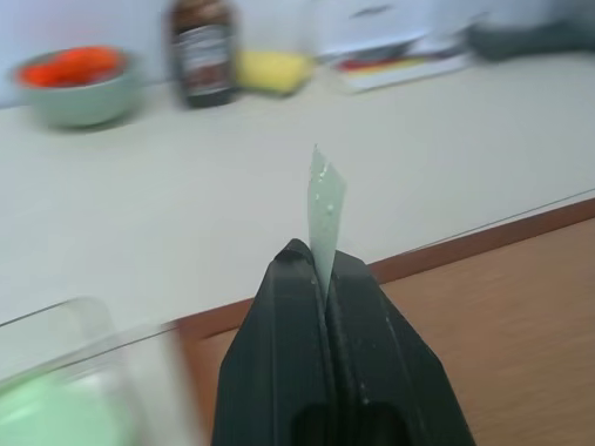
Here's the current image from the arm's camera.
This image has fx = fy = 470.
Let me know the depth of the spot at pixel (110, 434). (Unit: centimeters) 20.1 cm
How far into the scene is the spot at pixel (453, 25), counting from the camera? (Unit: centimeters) 76.4 cm
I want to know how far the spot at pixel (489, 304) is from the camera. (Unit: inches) 11.3 in
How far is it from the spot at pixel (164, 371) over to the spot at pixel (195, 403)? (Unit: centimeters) 2.9 cm
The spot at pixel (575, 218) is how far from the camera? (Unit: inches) 13.9 in
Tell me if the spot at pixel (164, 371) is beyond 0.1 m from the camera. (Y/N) Y
